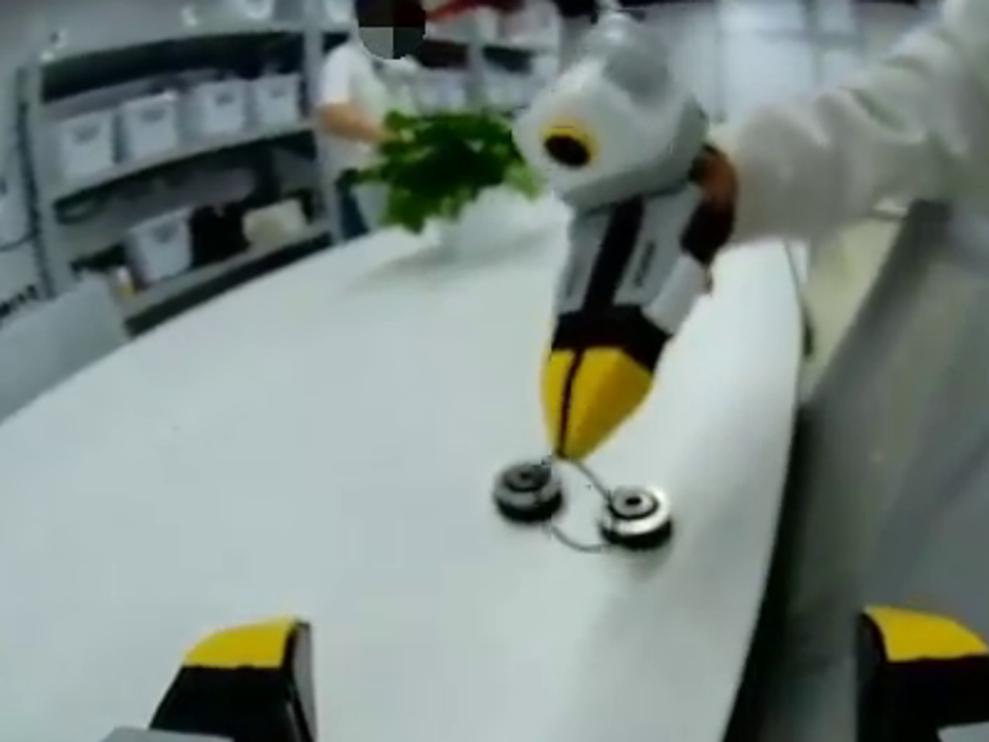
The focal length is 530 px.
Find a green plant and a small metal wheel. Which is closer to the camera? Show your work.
Green plant: at (438, 162), depth ≈ 84.1 cm
Small metal wheel: at (527, 490), depth ≈ 30.7 cm
Compare the depths: 30.7 < 84.1
Answer: small metal wheel
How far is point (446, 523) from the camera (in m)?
0.313
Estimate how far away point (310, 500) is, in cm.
34.0
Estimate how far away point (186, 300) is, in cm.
214.6
